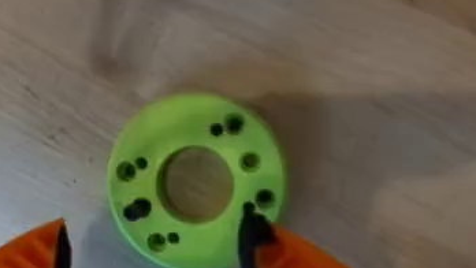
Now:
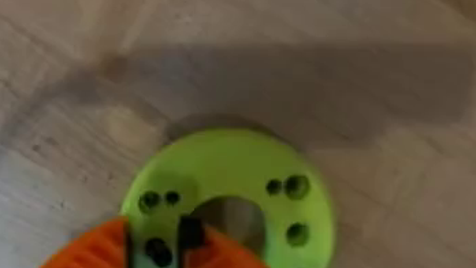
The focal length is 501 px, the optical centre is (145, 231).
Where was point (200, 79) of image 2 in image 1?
[178, 71]
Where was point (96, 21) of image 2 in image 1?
[93, 34]
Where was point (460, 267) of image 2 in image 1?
[425, 213]
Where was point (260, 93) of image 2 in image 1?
[228, 77]
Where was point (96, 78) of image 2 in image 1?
[95, 78]
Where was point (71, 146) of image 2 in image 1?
[80, 133]
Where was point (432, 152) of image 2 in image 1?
[385, 112]
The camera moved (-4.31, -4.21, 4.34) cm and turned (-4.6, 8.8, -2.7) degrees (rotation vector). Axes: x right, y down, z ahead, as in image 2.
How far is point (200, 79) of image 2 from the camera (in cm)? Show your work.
In image 1: (178, 71)
Lens distortion: small
With the camera's turn undone = (178, 71) rotated by (4.6, -8.8, 2.7) degrees = (109, 25)
Parallax in x = 109 - 200 = -91 px
Pixels from centre = 109 - 145 = -36 px
Depth = (focal length * move right - pixels from centre * move ahead) / parallax = (501 * (-4.31) - (-36) * 4.34) / (-91) = (-2159.31 - (-156.24)) / (-91) = -2003.07 / (-91) = 22.0 cm
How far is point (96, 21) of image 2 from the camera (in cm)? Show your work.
In image 1: (93, 34)
Lens distortion: small
With the camera's turn undone = (93, 34) rotated by (4.6, -8.8, 2.7) degrees = (21, -25)
Parallax in x = 21 - 96 = -75 px
Pixels from centre = 21 - 145 = -124 px
Depth = (focal length * move right - pixels from centre * move ahead) / parallax = (501 * (-4.31) - (-124) * 4.34) / (-75) = (-2159.31 - (-538.16)) / (-75) = -1621.15 / (-75) = 21.6 cm
